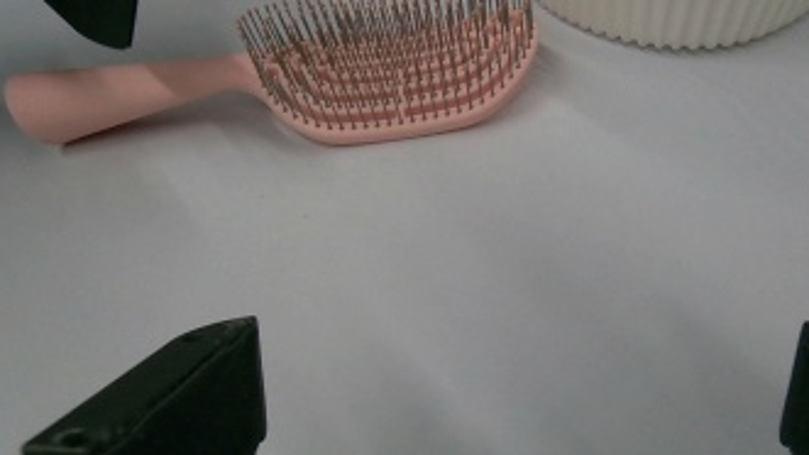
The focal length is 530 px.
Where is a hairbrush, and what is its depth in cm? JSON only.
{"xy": [370, 69], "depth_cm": 22.6}
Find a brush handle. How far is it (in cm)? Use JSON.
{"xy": [72, 103], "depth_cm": 22.2}
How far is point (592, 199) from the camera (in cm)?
18.8
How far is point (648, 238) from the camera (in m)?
0.176
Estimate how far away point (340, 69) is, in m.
0.228
